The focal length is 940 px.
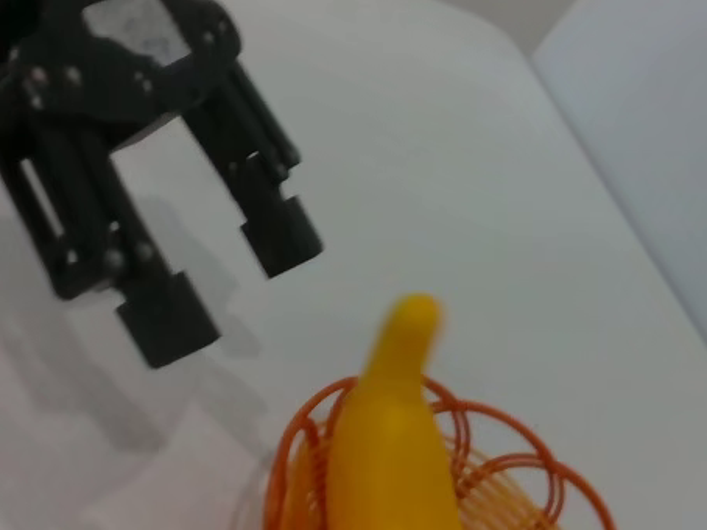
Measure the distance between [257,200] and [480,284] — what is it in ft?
0.642

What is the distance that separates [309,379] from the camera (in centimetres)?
33.3

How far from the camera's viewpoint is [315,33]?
20.67 inches

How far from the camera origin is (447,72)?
0.581m

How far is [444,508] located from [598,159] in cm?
39.8

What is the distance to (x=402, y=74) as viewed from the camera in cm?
54.6

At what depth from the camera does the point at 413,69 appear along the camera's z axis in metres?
0.559

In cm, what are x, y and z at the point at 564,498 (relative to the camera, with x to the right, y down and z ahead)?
(7.8, 8.7, 36.0)

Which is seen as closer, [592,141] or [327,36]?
[327,36]

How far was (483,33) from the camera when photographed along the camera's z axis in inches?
25.99

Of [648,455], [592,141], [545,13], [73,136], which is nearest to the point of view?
[73,136]

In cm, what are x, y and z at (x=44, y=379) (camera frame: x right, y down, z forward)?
(-9.0, 3.4, 27.5)

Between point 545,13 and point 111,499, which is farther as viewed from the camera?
point 545,13

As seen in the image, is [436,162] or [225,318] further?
[436,162]

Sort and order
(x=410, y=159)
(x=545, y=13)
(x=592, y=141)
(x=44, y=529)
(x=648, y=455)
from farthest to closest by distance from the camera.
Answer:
(x=545, y=13) → (x=592, y=141) → (x=410, y=159) → (x=648, y=455) → (x=44, y=529)

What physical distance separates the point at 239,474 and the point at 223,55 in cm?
12.8

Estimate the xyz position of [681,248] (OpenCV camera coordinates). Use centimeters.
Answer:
(18.6, -1.0, 54.6)

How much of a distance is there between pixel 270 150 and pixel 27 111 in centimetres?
7.9

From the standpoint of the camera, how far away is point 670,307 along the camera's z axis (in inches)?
20.28

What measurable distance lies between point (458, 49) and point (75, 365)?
404 mm

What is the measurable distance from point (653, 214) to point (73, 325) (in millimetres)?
382

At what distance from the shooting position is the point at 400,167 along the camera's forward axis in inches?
18.52

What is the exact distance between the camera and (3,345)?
0.276 metres
